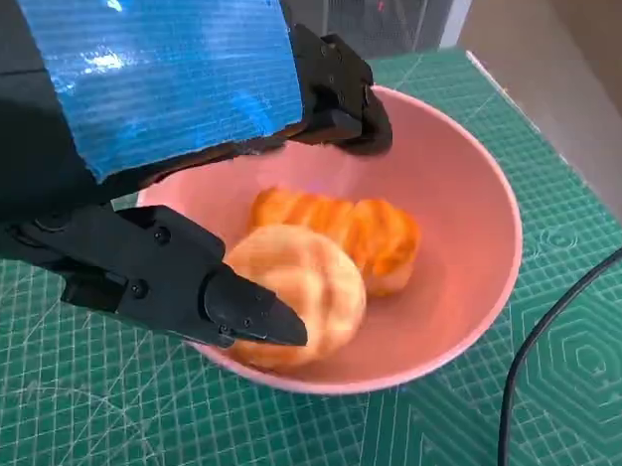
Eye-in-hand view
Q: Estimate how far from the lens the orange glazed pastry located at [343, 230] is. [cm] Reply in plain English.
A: The depth of the orange glazed pastry located at [343, 230] is 22.6 centimeters.
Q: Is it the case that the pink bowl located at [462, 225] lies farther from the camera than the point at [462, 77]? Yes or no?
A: no
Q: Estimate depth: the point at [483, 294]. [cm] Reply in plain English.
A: Measured from the camera, the point at [483, 294] is 19.6 centimeters away.
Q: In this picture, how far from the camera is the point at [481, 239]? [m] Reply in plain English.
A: Measured from the camera, the point at [481, 239] is 0.218 meters away.
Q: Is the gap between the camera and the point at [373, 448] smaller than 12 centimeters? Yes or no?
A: no
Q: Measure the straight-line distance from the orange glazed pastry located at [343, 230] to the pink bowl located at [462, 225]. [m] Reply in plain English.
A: The real-world distance between the orange glazed pastry located at [343, 230] and the pink bowl located at [462, 225] is approximately 0.073 meters.
